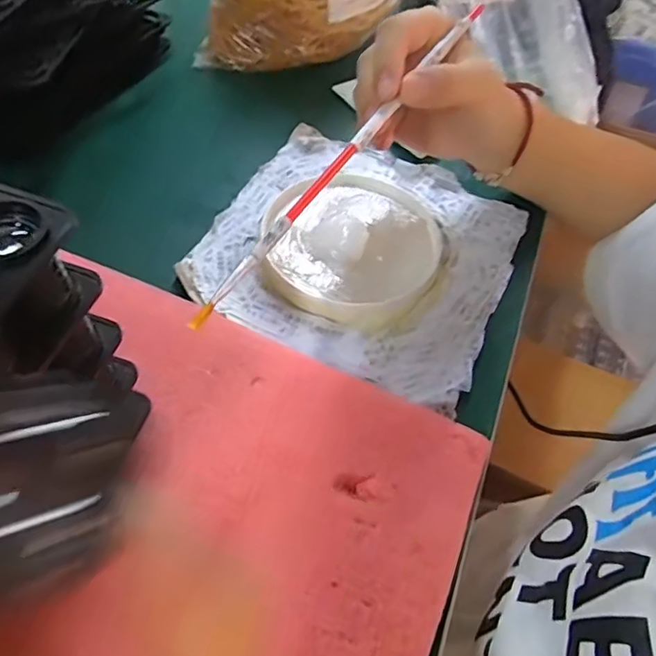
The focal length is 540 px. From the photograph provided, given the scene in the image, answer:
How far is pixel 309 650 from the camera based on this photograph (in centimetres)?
23.5

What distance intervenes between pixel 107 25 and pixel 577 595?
0.52 m

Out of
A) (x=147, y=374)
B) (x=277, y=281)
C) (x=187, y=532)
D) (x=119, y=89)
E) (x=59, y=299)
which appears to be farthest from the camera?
(x=119, y=89)

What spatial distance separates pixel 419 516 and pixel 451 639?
239mm

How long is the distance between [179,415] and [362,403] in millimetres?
99

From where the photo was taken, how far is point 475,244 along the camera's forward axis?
38.8 cm

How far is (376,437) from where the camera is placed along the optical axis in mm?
291

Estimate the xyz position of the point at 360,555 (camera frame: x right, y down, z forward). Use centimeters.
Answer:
(1.5, 10.8, 25.8)

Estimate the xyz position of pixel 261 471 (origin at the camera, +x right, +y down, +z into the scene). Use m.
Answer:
(-0.034, 0.072, 0.274)

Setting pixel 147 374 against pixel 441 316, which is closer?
pixel 147 374

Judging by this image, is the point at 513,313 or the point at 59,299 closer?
the point at 59,299

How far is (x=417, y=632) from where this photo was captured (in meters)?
0.24

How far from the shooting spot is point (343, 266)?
0.35 m

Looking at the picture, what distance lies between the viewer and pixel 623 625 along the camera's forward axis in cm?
25.2

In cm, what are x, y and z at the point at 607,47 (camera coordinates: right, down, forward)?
(60.3, -60.6, 117.5)

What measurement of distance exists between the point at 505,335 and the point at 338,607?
19.8 cm

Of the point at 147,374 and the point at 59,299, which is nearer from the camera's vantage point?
the point at 59,299

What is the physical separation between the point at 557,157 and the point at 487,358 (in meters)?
0.17

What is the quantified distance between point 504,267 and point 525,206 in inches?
2.58

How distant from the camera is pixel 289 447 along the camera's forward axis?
28.3cm

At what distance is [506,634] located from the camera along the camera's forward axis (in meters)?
0.31

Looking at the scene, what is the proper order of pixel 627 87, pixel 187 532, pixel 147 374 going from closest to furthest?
pixel 187 532
pixel 147 374
pixel 627 87

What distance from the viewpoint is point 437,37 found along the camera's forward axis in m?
0.30
